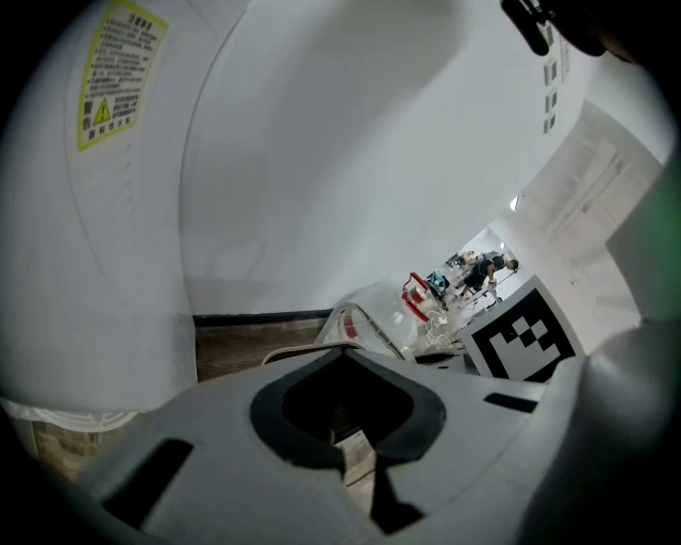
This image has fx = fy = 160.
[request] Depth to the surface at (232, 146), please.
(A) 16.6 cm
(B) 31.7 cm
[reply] (A)
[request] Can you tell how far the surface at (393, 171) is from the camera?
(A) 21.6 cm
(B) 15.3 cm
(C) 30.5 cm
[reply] (C)
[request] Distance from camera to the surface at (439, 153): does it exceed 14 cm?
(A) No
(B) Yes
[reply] (B)
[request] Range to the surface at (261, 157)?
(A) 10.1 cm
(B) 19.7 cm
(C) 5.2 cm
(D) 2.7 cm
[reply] (B)
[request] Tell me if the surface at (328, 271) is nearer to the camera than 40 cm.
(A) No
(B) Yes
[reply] (A)
